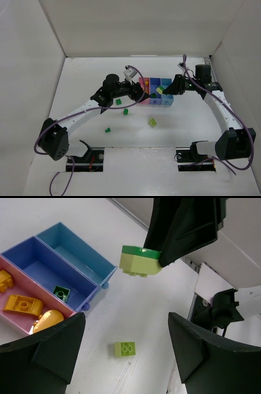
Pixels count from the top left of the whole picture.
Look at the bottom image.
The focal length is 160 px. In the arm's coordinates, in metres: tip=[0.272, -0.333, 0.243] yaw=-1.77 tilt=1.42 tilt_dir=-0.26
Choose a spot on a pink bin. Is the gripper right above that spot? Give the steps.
Pink bin: at (30, 290)
Spot straight below the gripper: (82, 356)
Offset right in the picture ≈ -0.123 m
Offset up in the picture ≈ 0.109 m
Picture right, in the arm's axes = (cos(yaw), sin(yaw)) = (cos(-1.77), sin(-1.77)) = (-0.198, -0.980)
Picture up, in the arm's axes = (-sin(yaw), cos(yaw)) = (0.980, -0.198)
Move = offset right * picture right + offset up * picture up = -0.123 * (-0.198, -0.980) + 0.109 * (0.980, -0.198) = (0.131, 0.099) m
Goal = tip + move = (0.272, -0.333) + (0.131, 0.099) = (0.403, -0.234) m
Distance to move = sqrt(0.131^2 + 0.099^2) = 0.164 m
Lined up (within 0.02 m)? 0.164 >= 0.02, so no
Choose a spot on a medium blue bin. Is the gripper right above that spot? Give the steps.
Medium blue bin: at (36, 267)
Spot straight below the gripper: (82, 356)
Offset right in the picture ≈ -0.133 m
Offset up in the picture ≈ 0.181 m
Picture right, in the arm's axes = (cos(yaw), sin(yaw)) = (cos(-1.77), sin(-1.77)) = (-0.198, -0.980)
Picture up, in the arm's axes = (-sin(yaw), cos(yaw)) = (0.980, -0.198)
Move = offset right * picture right + offset up * picture up = -0.133 * (-0.198, -0.980) + 0.181 * (0.980, -0.198) = (0.204, 0.095) m
Goal = tip + move = (0.272, -0.333) + (0.204, 0.095) = (0.476, -0.238) m
Distance to move = sqrt(0.204^2 + 0.095^2) = 0.225 m
Lined up (within 0.02 m)? 0.225 >= 0.02, so no
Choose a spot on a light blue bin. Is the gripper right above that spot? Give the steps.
Light blue bin: at (69, 249)
Spot straight below the gripper: (82, 356)
Offset right in the picture ≈ -0.076 m
Offset up in the picture ≈ 0.253 m
Picture right, in the arm's axes = (cos(yaw), sin(yaw)) = (cos(-1.77), sin(-1.77)) = (-0.198, -0.980)
Picture up, in the arm's axes = (-sin(yaw), cos(yaw)) = (0.980, -0.198)
Move = offset right * picture right + offset up * picture up = -0.076 * (-0.198, -0.980) + 0.253 * (0.980, -0.198) = (0.263, 0.024) m
Goal = tip + move = (0.272, -0.333) + (0.263, 0.024) = (0.535, -0.309) m
Distance to move = sqrt(0.263^2 + 0.024^2) = 0.264 m
Lined up (within 0.02 m)? 0.264 >= 0.02, so no
